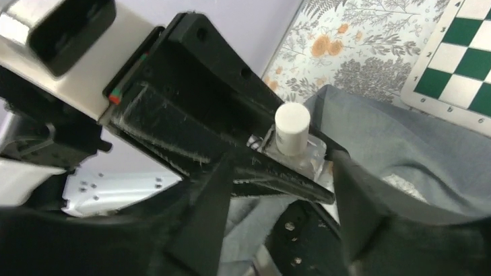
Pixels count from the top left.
Input: Do you know how wide the white cap located at 293,114 is?
Output: approx. 1.4 centimeters
Input: Is the floral cloth located at 368,17 nearer the camera than the white cap located at 293,114, or is it the reverse?
Output: the white cap
